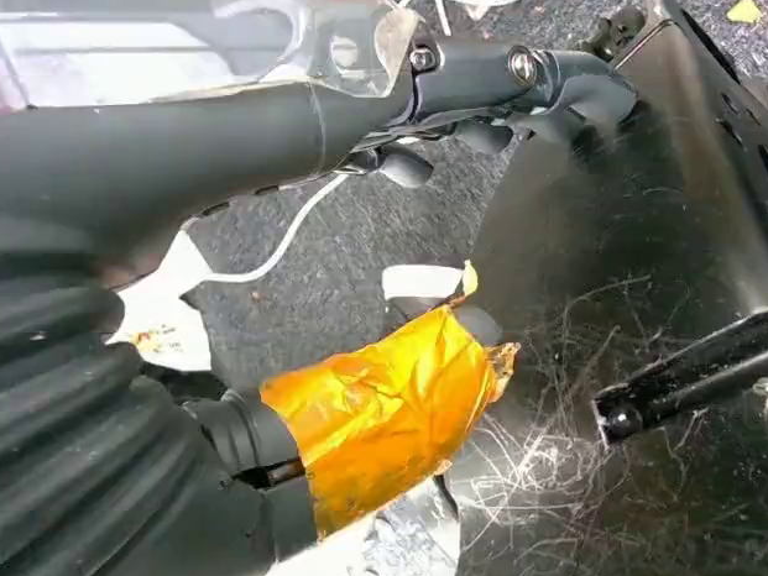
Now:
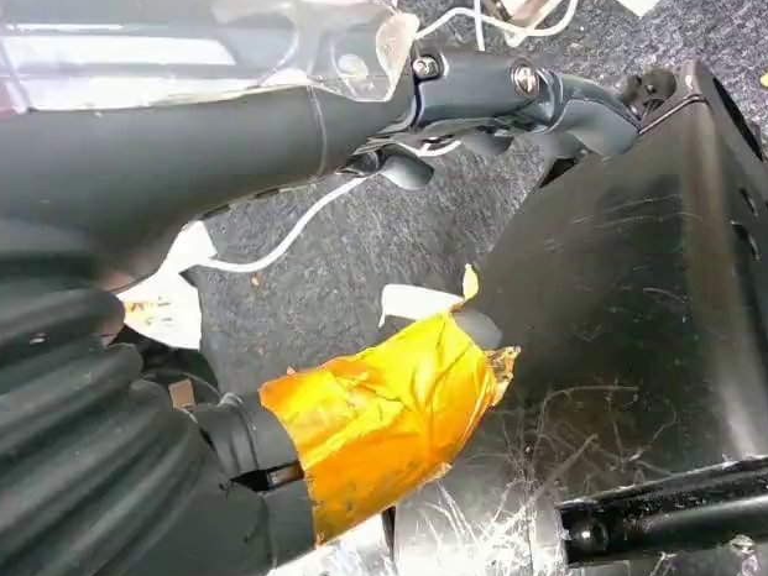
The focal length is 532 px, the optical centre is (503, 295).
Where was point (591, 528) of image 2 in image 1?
[626, 412]
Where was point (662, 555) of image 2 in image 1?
[694, 413]
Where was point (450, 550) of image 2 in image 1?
[498, 462]
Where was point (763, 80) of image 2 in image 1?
[730, 16]
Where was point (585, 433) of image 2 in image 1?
[608, 327]
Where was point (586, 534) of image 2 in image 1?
[622, 417]
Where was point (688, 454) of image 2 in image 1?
[704, 321]
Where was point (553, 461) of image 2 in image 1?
[582, 360]
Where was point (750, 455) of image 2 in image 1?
[761, 308]
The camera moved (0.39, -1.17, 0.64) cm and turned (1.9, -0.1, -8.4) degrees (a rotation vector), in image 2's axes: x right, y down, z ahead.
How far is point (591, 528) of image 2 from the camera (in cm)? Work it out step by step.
Same point in image 1: (626, 412)
Lens distortion: small
Corrected for the turn = (626, 412) rotated by (-1.9, 0.1, 8.4) degrees = (608, 448)
Parallax in y = 448 − 528 = -80 px
Pixels from centre = 448 − 295 = 153 px
Depth = (focal length × move down − pixels from centre × move ahead) / parallax = (532 × (-1.17) − 153 × 0.64) / (-80) = (-622.44 − 97.92) / (-80) = -720.36 / (-80) = 9.0 cm
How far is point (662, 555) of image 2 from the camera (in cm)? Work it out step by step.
Same point in image 1: (694, 413)
Lens distortion: small
Corrected for the turn = (694, 413) rotated by (-1.9, 0.1, 8.4) degrees = (676, 459)
Parallax in y = 459 − 555 = -96 px
Pixels from centre = 459 − 295 = 164 px
Depth = (focal length × move down − pixels from centre × move ahead) / parallax = (532 × (-1.17) − 164 × 0.64) / (-96) = (-622.44 − 104.96) / (-96) = -727.4 / (-96) = 7.6 cm
